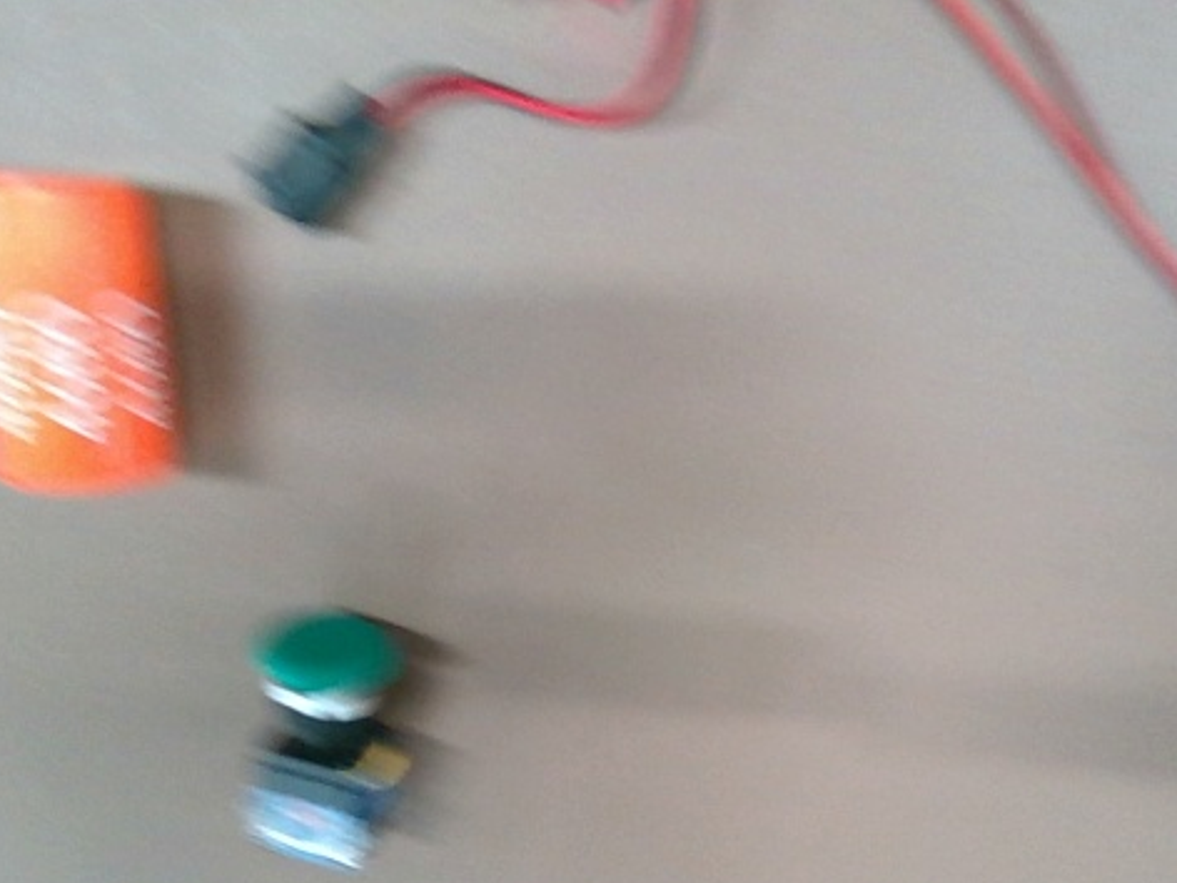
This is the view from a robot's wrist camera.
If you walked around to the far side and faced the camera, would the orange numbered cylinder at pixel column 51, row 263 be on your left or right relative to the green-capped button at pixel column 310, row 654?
right
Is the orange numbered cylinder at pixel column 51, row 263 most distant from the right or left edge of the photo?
right
